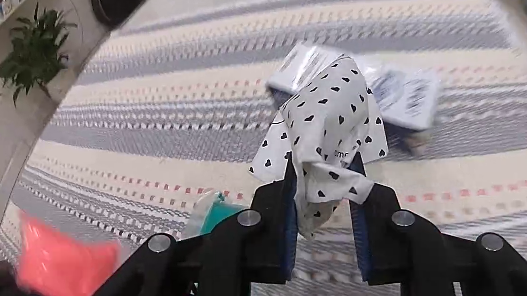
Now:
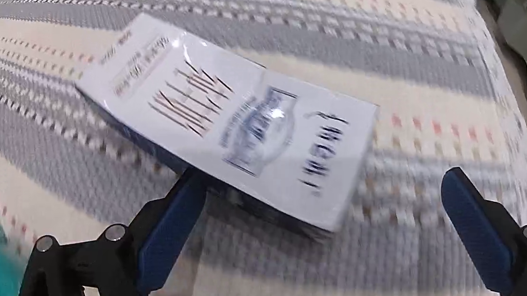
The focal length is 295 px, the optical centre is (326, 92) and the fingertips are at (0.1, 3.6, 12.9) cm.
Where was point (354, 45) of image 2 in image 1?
[417, 38]
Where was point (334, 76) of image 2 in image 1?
[412, 58]
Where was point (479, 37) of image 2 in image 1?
[494, 13]
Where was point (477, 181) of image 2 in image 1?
[511, 91]
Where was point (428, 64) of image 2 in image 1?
[464, 38]
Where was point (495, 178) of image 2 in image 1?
[520, 89]
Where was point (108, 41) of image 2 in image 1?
[266, 68]
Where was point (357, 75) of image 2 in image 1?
[424, 54]
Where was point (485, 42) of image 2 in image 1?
[499, 15]
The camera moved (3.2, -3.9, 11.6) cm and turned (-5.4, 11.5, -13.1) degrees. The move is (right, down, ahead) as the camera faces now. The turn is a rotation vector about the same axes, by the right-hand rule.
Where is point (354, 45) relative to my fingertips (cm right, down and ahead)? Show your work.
In image 1: (417, 38)
Lens distortion: too large to triangulate
Depth ≈ 19.6 cm
Right of the camera = (x - centre x) · depth / focal length = (354 - 326) · 19.6 / 295 = 1.9 cm
Down from the camera = (y - centre y) · depth / focal length = (45 - 92) · 19.6 / 295 = -3.1 cm
From the fingertips = (right, down, depth) - fingertips = (1.9, -3.1, 19.6) - (0.1, 3.6, 12.9) = (1.8, -6.7, 6.7) cm
Between the fingers? no
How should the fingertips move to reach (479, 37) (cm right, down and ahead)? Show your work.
In image 1: (494, 13)
Lens distortion: too large to triangulate
Depth ≈ 22.8 cm
Right of the camera ≈ 13.3 cm
Down from the camera ≈ -4.7 cm
From the fingertips = (right, down, depth) - fingertips = (13.3, -4.7, 22.8) - (0.1, 3.6, 12.9) = (13.2, -8.3, 9.9) cm
Between the fingers? no
